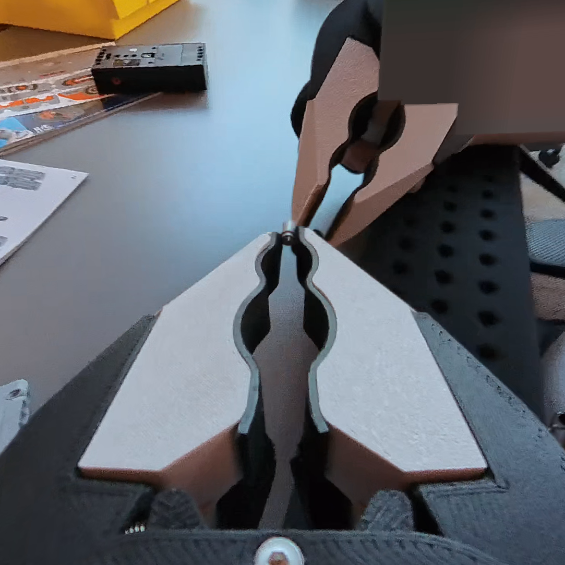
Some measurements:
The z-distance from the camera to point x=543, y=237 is 41.9 cm.
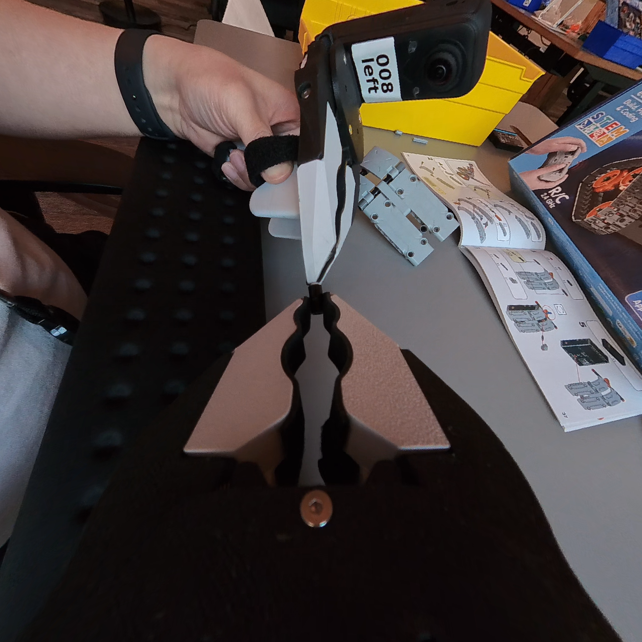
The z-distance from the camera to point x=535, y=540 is 4.9 cm.
